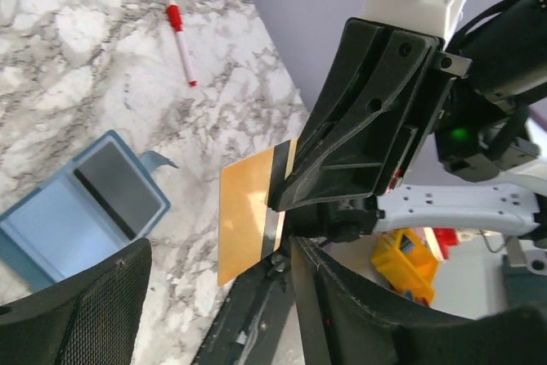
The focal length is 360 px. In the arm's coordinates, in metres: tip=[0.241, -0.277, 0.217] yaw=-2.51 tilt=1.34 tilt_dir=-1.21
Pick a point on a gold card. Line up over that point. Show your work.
Gold card: pixel (250, 225)
Spot straight below the gripper: (32, 280)
Error right in the picture ≈ 0.045 m
Error up in the picture ≈ 0.022 m
Picture right, in the arm's axes = (cos(yaw), sin(yaw)) = (cos(-2.51), sin(-2.51)) = (-0.807, -0.590)
Picture up, in the arm's axes = (-sin(yaw), cos(yaw)) = (0.590, -0.807)
Move = error right · picture right + error up · picture up = 0.045 · (-0.807, -0.590) + 0.022 · (0.590, -0.807) = (-0.023, -0.044) m
New position = tip + move = (0.241, -0.277) + (-0.023, -0.044) = (0.218, -0.321) m
Length of the move = √((-0.023)² + (-0.044)²) = 0.050 m
Lined up to begin with (within 0.02 m)? 0.050 ≥ 0.02, so no
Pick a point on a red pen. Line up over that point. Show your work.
Red pen: pixel (185, 63)
Spot straight below the gripper: (32, 280)
Error right in the picture ≈ 0.137 m
Error up in the picture ≈ 0.292 m
Picture right, in the arm's axes = (cos(yaw), sin(yaw)) = (cos(-2.51), sin(-2.51)) = (-0.807, -0.590)
Picture up, in the arm's axes = (-sin(yaw), cos(yaw)) = (0.590, -0.807)
Move = error right · picture right + error up · picture up = 0.137 · (-0.807, -0.590) + 0.292 · (0.590, -0.807) = (0.062, -0.316) m
New position = tip + move = (0.241, -0.277) + (0.062, -0.316) = (0.303, -0.593) m
Length of the move = √(0.062² + (-0.316)²) = 0.322 m
Lined up to begin with (within 0.02 m)? 0.322 ≥ 0.02, so no
